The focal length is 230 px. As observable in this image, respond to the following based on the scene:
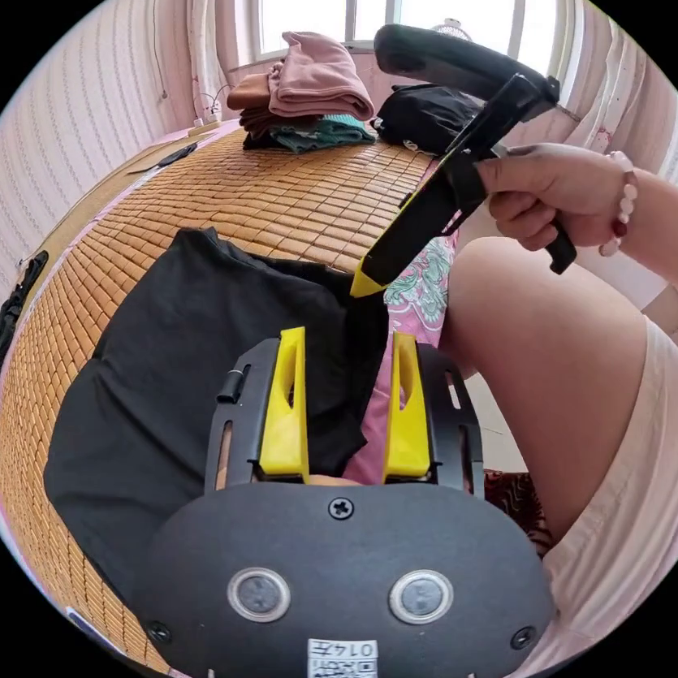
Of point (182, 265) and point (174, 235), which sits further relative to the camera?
point (174, 235)

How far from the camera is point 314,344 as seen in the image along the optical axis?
23.4 centimetres

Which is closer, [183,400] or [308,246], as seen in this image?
[183,400]

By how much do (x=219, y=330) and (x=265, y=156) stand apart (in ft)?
1.99

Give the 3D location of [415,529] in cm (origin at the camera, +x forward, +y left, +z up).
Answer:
(4.2, -1.8, -4.6)

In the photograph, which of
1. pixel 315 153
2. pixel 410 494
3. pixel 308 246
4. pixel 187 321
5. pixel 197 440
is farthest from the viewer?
pixel 315 153

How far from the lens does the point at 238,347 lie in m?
0.23

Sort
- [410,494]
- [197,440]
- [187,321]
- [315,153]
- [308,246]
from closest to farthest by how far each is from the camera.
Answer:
1. [410,494]
2. [197,440]
3. [187,321]
4. [308,246]
5. [315,153]

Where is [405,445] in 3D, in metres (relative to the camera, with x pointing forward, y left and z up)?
(0.069, -0.021, -0.035)

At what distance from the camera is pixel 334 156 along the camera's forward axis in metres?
0.50

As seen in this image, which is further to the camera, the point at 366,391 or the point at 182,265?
the point at 182,265

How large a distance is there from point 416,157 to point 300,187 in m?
0.38

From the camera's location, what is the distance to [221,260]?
0.28 m

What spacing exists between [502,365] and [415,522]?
25.7 centimetres

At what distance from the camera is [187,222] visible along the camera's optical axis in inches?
15.09

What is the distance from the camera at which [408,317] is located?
0.913 feet

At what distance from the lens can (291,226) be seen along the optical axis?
34.8cm

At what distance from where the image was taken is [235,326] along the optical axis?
24.5 centimetres

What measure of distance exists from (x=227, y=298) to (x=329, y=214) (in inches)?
8.93

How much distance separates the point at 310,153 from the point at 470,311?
0.60 meters

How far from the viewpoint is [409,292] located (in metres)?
0.29

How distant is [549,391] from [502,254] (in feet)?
0.60

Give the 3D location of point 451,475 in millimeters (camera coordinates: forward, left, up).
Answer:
(59, -34, -43)
